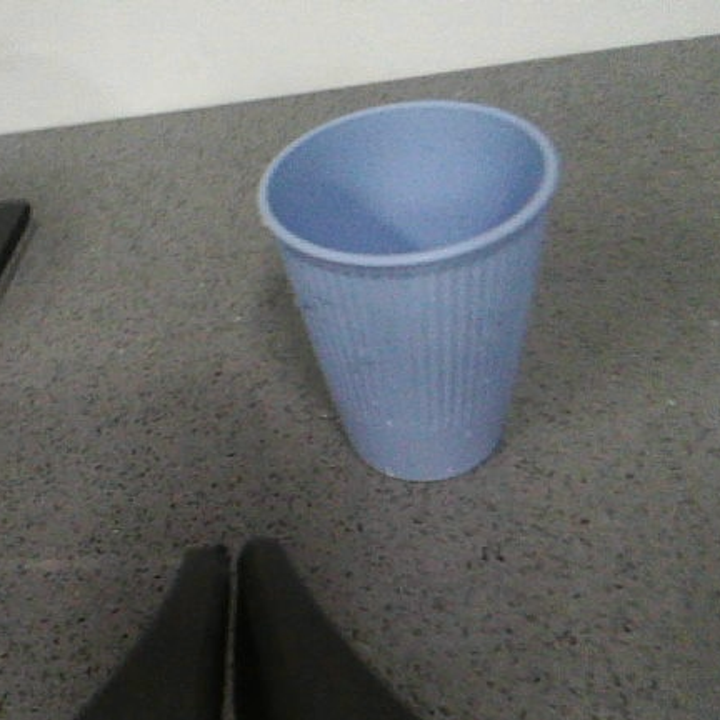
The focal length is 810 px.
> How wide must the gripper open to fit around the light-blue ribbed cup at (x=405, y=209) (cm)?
The light-blue ribbed cup at (x=405, y=209): about 7.1 cm.
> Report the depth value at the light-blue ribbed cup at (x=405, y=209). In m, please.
Estimated at 0.275 m.
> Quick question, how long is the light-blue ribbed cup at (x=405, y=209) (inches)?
Estimated 4.5 in.
